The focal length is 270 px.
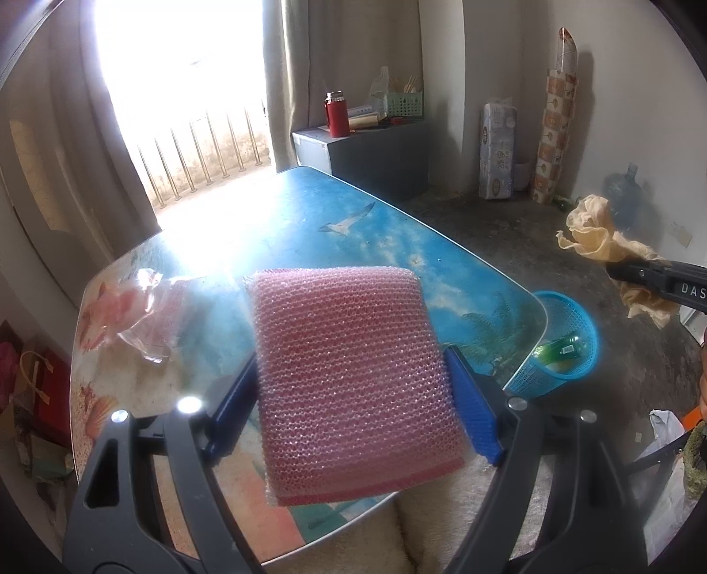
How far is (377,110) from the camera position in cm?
106.2

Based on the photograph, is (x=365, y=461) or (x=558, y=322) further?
(x=558, y=322)

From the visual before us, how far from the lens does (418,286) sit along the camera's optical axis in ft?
0.418

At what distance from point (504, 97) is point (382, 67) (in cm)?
66.2

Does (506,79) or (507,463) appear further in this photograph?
(506,79)

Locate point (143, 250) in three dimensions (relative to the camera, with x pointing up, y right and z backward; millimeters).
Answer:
(61, -420, -417)

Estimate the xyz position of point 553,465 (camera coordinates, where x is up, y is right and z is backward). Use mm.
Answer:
(-479, 516, -438)

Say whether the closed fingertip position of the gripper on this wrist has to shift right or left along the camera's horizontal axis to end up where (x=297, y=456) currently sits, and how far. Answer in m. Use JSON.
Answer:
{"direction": "left", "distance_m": 0.019}

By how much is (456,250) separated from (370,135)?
33.85 inches

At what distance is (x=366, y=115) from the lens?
39.87 inches

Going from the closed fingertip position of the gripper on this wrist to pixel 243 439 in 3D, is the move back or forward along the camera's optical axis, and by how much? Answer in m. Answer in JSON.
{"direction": "forward", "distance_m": 0.056}

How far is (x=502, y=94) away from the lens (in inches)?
40.78

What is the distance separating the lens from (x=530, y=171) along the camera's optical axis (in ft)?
4.066

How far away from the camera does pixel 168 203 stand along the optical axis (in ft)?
5.792

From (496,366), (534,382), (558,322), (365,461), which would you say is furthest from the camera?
(558,322)

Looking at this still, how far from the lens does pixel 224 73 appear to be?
1.389 metres

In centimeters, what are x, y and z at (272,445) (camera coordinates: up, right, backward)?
(-5.7, -2.9, -7.8)

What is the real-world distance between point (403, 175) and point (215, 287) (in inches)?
43.81

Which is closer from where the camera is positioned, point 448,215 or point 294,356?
point 294,356

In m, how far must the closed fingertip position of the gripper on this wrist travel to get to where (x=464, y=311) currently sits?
0.175

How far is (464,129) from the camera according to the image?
1105 millimetres

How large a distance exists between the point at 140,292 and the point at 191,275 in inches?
3.36

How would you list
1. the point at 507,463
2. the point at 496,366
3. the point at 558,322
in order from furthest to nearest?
the point at 558,322, the point at 496,366, the point at 507,463

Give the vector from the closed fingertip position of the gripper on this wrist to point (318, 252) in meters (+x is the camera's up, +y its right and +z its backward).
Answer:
(0.072, -0.048, -0.219)

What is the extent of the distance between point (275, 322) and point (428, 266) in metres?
0.245

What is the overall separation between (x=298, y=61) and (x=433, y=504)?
136.3 centimetres

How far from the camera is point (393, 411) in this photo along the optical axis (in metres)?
0.088
